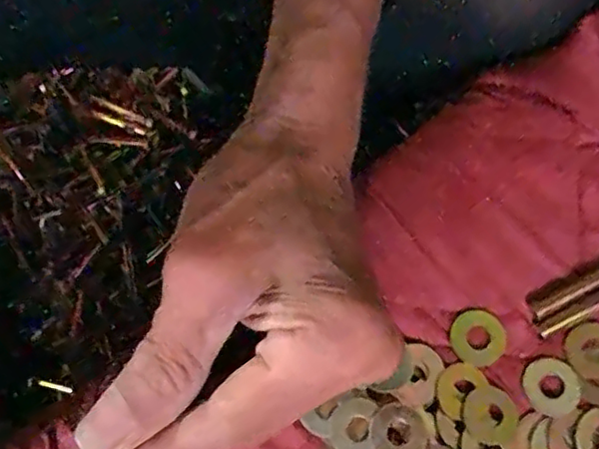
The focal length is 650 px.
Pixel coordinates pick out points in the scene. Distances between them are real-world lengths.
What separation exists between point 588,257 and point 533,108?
0.076 metres

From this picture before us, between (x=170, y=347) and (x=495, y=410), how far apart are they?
15.7cm

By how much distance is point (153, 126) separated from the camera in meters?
0.715

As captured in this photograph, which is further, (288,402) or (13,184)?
(13,184)

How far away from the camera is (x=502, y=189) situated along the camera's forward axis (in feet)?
0.994

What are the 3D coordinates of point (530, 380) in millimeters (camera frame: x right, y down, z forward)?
(102, 69, 281)

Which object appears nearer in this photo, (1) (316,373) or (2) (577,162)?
(1) (316,373)

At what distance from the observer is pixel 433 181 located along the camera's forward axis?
30.6 centimetres

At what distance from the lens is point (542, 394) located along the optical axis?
0.279 m

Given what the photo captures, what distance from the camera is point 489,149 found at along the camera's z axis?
0.308 metres

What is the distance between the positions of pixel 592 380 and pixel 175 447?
18.5 centimetres

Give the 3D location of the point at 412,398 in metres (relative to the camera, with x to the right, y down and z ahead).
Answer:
(0.049, 0.076, 0.280)

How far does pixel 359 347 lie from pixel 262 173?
6.2cm

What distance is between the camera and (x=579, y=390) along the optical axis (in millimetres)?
278

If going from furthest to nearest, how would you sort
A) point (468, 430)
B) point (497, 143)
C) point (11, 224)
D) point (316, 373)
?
point (11, 224) → point (497, 143) → point (468, 430) → point (316, 373)

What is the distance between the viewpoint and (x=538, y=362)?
0.927 ft

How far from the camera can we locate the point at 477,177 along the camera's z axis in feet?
1.002

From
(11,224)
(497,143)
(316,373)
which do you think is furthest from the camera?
(11,224)

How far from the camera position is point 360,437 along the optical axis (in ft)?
0.907

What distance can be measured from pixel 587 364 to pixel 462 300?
0.060 m

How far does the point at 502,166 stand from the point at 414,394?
115 mm

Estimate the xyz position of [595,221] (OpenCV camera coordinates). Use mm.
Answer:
(136, -2, 293)
